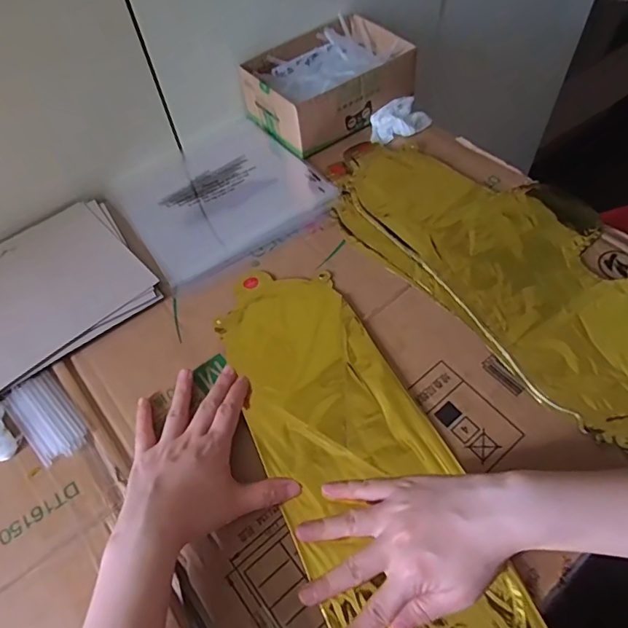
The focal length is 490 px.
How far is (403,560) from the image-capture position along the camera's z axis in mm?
328

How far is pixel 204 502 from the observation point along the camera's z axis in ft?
1.146

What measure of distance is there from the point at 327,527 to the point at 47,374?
0.292 meters

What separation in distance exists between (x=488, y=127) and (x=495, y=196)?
882 millimetres

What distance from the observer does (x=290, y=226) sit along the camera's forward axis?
54.1cm

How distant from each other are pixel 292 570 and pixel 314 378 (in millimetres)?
152

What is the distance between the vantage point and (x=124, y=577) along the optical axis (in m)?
0.302

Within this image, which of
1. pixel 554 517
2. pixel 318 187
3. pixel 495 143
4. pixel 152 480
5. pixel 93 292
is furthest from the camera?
pixel 495 143

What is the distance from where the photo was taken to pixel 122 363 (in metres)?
0.462

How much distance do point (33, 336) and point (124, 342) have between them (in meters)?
0.088

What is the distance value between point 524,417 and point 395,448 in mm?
111

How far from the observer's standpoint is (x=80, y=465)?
0.407m

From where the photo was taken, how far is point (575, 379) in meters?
0.421

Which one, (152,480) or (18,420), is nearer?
(152,480)

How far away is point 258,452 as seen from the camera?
40.5 centimetres

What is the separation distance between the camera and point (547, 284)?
462 millimetres

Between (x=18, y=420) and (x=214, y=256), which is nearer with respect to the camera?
(x=18, y=420)

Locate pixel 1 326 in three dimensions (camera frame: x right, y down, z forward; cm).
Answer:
(-30.6, 1.2, 48.2)

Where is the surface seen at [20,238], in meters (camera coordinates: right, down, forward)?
(-0.329, -0.085, 0.551)

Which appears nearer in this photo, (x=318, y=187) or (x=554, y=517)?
(x=554, y=517)

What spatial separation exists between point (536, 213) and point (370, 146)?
0.206 metres

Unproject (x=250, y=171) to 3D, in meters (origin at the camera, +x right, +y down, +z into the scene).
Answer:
(-0.078, -0.173, 0.598)

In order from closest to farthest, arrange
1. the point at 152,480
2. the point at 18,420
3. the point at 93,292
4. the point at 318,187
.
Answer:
1. the point at 152,480
2. the point at 18,420
3. the point at 93,292
4. the point at 318,187
